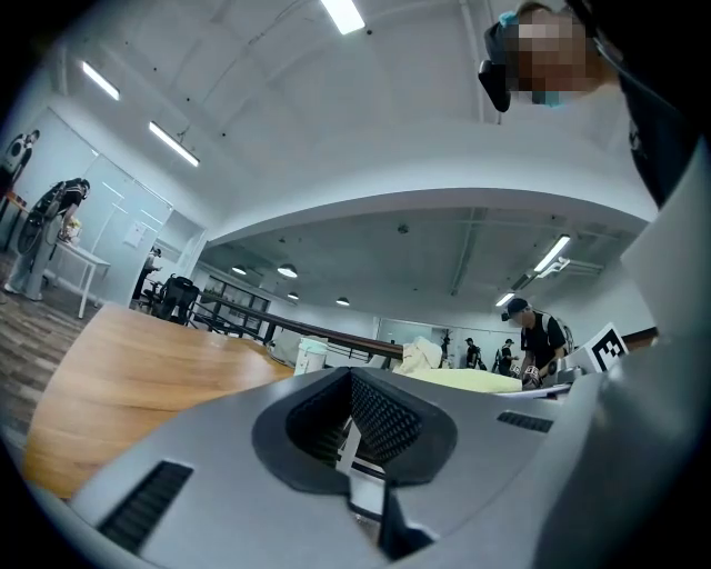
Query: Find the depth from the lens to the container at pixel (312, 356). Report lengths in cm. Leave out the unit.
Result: 43.8
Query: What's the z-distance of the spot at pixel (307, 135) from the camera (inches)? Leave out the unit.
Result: 80.6
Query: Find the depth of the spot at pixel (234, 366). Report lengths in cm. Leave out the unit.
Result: 51.7
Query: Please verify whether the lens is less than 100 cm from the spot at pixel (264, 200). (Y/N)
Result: N.
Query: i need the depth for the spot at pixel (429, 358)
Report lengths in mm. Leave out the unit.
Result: 704
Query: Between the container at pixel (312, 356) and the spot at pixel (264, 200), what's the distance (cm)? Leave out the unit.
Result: 281.6
